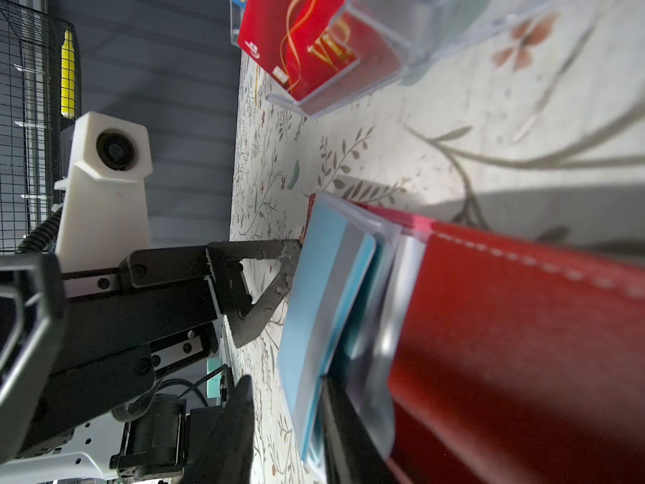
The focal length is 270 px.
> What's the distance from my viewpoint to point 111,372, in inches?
Relative to the camera, point 111,372 sits at a depth of 4.4 inches.
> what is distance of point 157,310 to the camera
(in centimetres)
In this image, the depth of point 157,310 is roughly 14.0 centimetres.
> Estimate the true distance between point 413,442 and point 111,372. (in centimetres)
The Euclidean distance from point 413,442 to point 111,372 measures 12.4 centimetres.
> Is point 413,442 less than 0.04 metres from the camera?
No
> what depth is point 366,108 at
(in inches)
Measured from the camera, point 366,108 is 4.6 inches away.
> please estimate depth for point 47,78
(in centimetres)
From the viewpoint of this photo, point 47,78 is 43.6 centimetres away.
